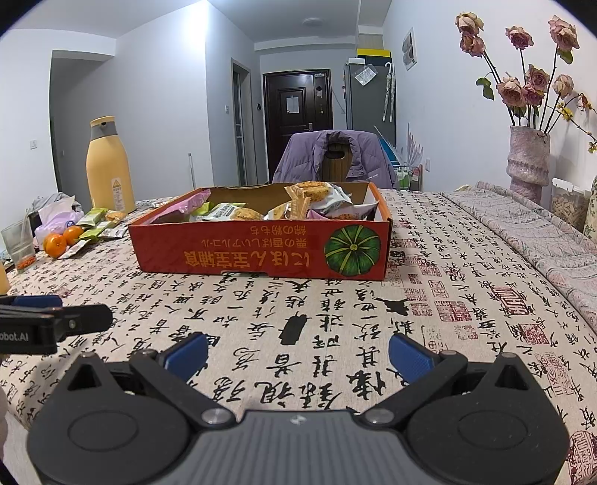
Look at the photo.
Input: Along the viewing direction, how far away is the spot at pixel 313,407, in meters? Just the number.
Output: 0.16
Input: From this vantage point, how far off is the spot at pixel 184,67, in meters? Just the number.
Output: 2.19
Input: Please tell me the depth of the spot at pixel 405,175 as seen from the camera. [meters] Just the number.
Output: 1.84
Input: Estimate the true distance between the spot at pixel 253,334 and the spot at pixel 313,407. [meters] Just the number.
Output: 0.09
